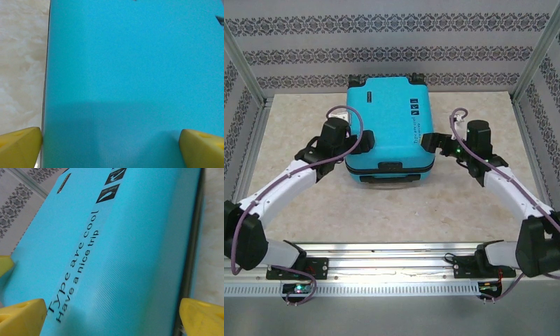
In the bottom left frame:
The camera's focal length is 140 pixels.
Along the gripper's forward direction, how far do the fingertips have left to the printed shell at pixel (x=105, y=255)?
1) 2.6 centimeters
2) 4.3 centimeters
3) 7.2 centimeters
1)

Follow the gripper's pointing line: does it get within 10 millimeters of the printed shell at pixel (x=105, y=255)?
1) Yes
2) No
2)

